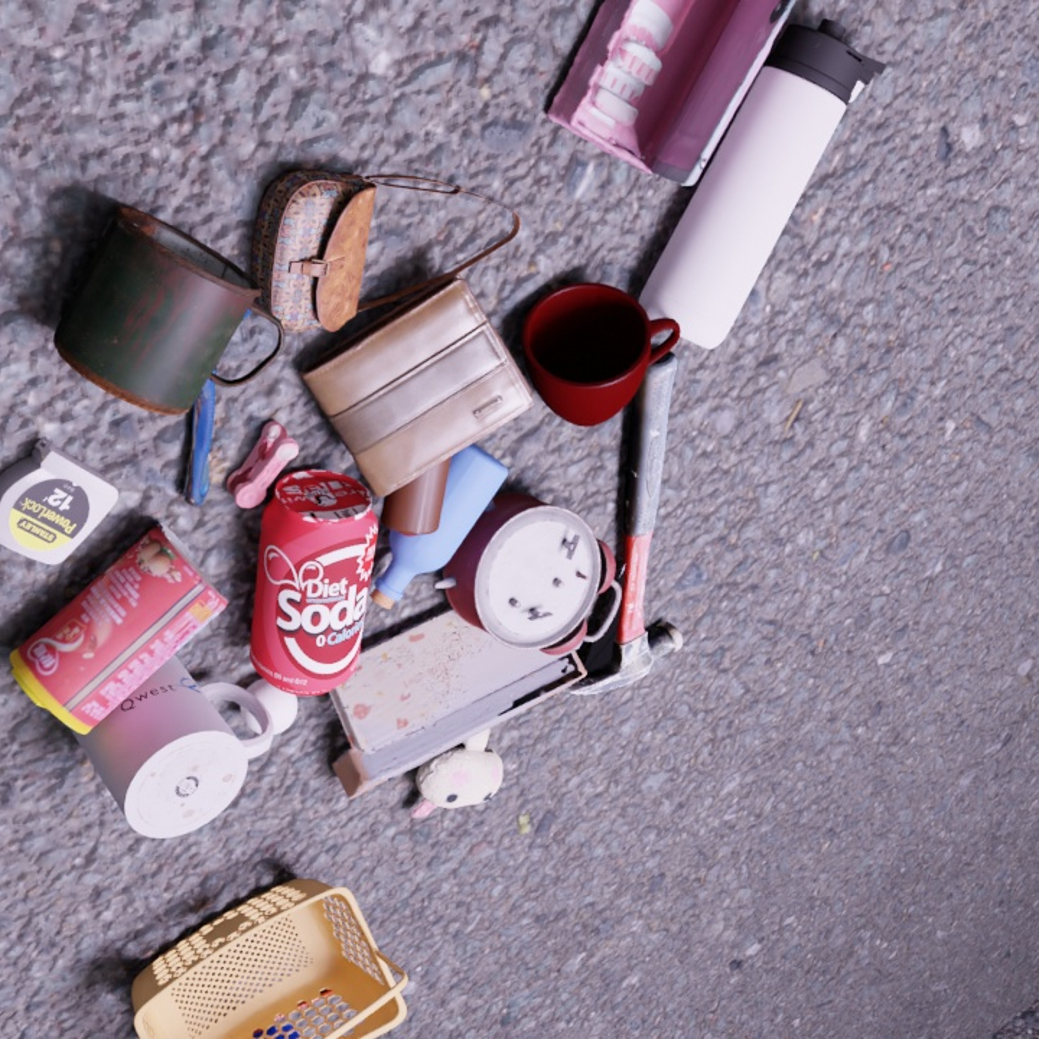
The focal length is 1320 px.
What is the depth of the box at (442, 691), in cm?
104.7
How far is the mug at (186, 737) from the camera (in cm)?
86.2
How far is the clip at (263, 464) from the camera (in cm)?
83.7
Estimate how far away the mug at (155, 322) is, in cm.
70.7
